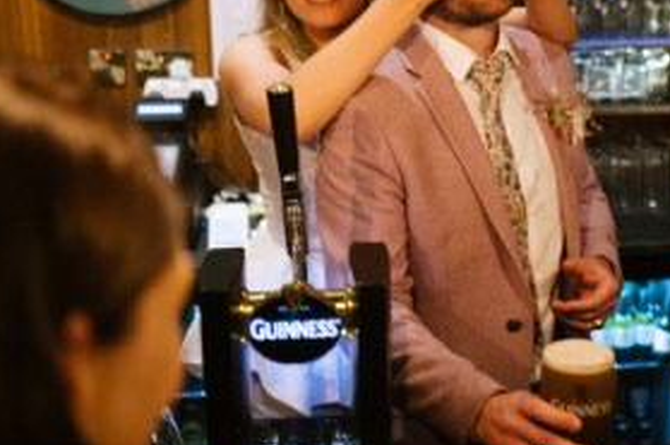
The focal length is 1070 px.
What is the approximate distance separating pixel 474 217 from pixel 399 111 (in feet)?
0.88

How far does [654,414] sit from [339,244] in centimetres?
217

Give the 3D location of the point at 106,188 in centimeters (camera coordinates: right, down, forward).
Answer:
(-14, -2, 70)

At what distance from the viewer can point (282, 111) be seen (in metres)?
1.60

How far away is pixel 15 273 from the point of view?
651mm

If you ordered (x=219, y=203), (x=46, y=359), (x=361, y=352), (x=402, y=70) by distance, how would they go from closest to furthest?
(x=46, y=359)
(x=361, y=352)
(x=402, y=70)
(x=219, y=203)

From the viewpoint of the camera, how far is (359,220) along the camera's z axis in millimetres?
2141

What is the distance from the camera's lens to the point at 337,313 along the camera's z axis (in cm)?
159

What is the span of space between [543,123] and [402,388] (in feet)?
2.67

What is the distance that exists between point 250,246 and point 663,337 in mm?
1607

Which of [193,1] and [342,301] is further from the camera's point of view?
[193,1]

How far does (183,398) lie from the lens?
11.3ft

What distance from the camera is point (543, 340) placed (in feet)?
7.69

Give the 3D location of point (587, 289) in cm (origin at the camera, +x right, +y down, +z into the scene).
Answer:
(56, 15, 234)

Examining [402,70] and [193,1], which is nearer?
[402,70]

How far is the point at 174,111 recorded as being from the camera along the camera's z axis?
372 cm

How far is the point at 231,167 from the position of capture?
4049 millimetres

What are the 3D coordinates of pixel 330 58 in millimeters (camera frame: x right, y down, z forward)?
(-9, -337, 2202)

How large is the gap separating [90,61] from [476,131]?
7.09ft

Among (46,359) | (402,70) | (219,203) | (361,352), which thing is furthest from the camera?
(219,203)

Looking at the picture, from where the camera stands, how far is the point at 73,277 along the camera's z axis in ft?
2.22

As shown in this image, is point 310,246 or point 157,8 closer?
point 310,246

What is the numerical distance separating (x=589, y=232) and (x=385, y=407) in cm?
107
